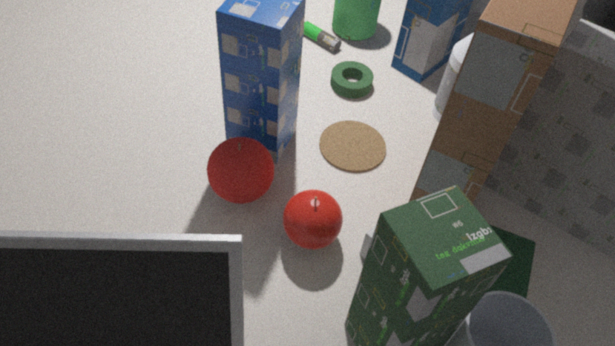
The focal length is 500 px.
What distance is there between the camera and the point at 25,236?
1.051 feet

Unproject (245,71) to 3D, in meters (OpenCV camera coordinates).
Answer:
(-0.068, -0.111, 0.554)

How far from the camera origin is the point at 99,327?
1.202 feet

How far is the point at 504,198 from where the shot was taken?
64.6cm

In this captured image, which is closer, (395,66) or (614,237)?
(614,237)

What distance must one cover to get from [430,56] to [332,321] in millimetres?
420

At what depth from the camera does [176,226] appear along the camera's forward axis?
0.586 meters

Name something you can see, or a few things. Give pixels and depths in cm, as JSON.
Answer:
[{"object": "box", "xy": [261, 64], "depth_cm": 53.8}]

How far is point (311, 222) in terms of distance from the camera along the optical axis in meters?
0.534

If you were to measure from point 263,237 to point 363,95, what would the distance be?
0.282 metres

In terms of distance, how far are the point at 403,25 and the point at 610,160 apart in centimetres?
33.9

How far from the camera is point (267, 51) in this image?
0.521 meters

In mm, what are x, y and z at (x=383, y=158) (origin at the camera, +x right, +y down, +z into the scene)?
(100, -19, 669)

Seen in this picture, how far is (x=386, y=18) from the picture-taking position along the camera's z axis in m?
0.878

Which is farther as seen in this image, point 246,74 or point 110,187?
point 110,187

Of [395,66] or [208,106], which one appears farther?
[395,66]

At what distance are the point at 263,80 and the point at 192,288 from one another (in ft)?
0.902

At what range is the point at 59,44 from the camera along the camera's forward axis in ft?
2.542
